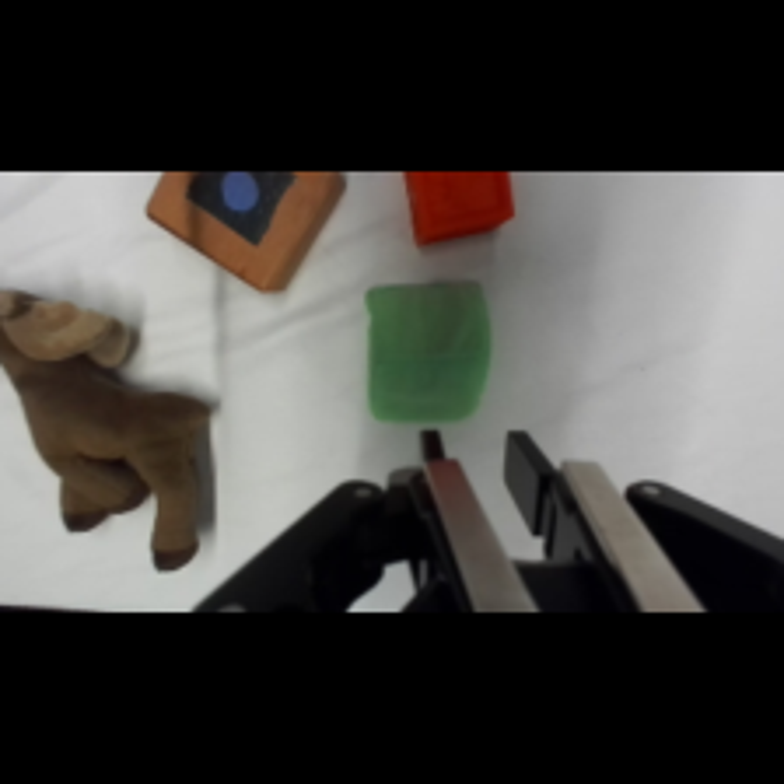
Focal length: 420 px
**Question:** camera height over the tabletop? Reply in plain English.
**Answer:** The camera is at 31.8 cm.

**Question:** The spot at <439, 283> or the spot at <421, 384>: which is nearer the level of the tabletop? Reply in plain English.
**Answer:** The spot at <439, 283> is lower.

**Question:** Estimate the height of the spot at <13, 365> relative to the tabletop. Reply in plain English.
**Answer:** It's 4.7 cm up.

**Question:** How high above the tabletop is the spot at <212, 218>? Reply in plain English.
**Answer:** It's 3.7 cm up.

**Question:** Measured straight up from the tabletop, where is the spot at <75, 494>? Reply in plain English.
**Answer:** It's 2.6 cm up.

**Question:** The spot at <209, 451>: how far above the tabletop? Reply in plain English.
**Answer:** It's 0.0 cm up.

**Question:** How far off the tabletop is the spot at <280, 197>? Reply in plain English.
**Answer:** Its height is 3.8 cm.

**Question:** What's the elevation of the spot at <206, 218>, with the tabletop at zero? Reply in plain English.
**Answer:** It's 3.7 cm up.

